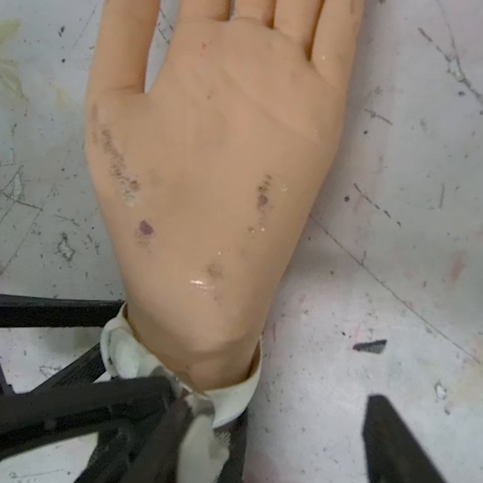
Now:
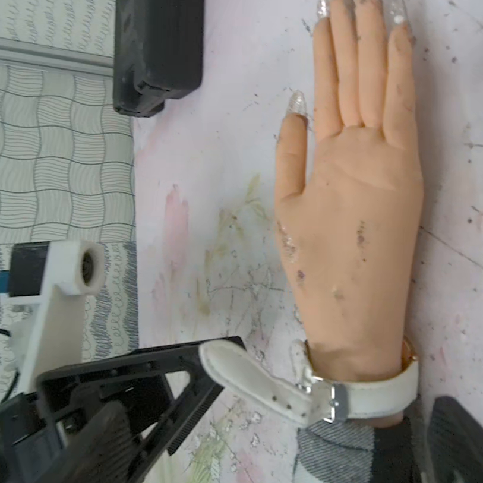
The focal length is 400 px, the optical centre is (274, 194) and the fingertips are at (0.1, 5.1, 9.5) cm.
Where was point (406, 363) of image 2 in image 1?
[257, 351]
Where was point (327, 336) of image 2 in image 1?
[195, 327]
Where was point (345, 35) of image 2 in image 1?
out of view
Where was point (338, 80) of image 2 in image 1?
out of view
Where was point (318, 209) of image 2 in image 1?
[187, 132]
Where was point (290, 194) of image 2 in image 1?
[126, 85]
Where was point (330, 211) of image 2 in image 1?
[209, 143]
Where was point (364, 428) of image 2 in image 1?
[222, 436]
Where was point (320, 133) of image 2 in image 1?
[191, 3]
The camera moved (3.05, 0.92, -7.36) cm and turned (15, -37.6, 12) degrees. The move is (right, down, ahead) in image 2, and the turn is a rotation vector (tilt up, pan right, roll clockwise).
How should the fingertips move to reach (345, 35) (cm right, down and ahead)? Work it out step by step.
In image 1: out of view, so can't triangulate
Estimated depth ≈ 20.4 cm
Right of the camera ≈ 3.6 cm
Down from the camera ≈ -7.6 cm
Offset = (right, down, depth) - fingertips = (3.6, -7.6, 20.4) - (0.1, 5.1, 9.5) = (3.5, -12.7, 10.9) cm
If I closed now, would that point be between the fingertips? no
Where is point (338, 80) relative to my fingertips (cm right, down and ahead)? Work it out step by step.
In image 1: out of view, so can't triangulate
Estimated depth ≈ 21.1 cm
Right of the camera ≈ 3.4 cm
Down from the camera ≈ -5.6 cm
Offset = (right, down, depth) - fingertips = (3.4, -5.6, 21.1) - (0.1, 5.1, 9.5) = (3.3, -10.7, 11.6) cm
If I closed now, would that point be between the fingertips? no
